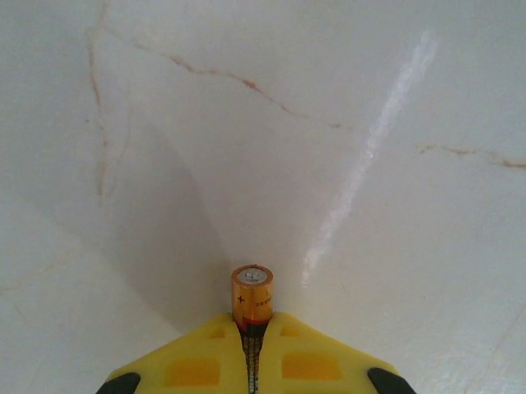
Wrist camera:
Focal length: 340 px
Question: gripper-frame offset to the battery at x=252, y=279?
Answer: 0.0 centimetres left, 2.0 centimetres up, 0.1 centimetres back.

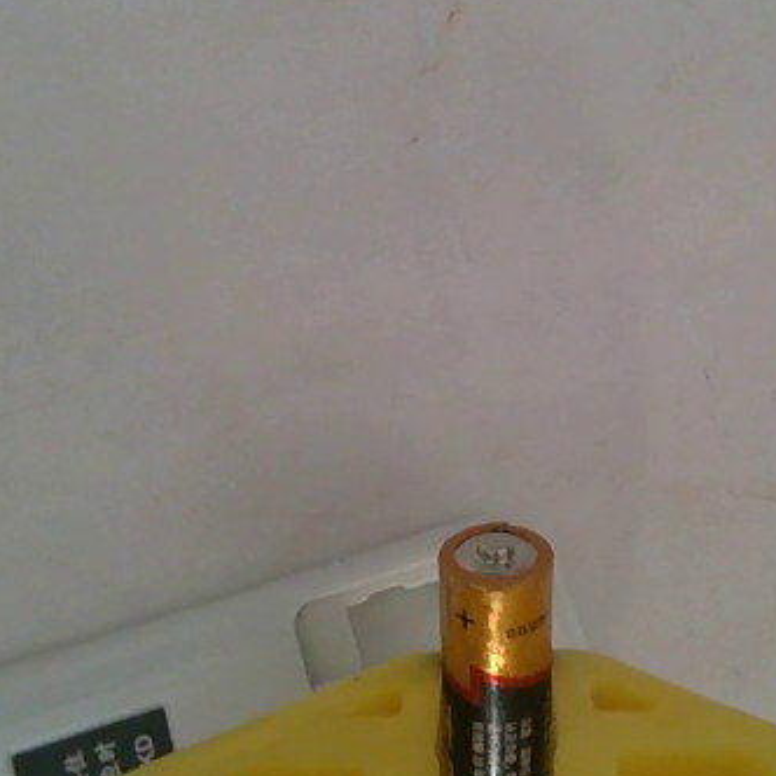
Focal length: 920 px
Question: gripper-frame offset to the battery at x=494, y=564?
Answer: 0.0 centimetres left, 2.0 centimetres up, 0.3 centimetres back.

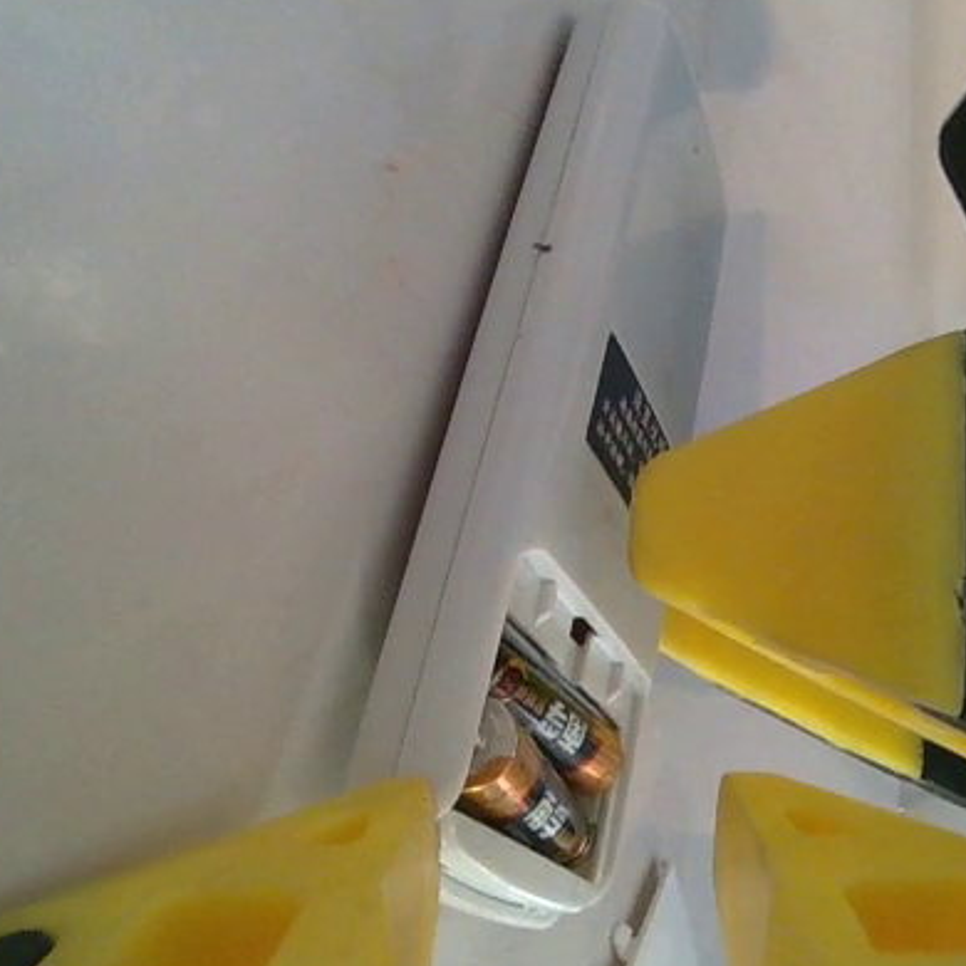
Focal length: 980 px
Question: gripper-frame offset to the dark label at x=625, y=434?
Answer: 0.7 centimetres right, 1.6 centimetres up, 5.5 centimetres forward.

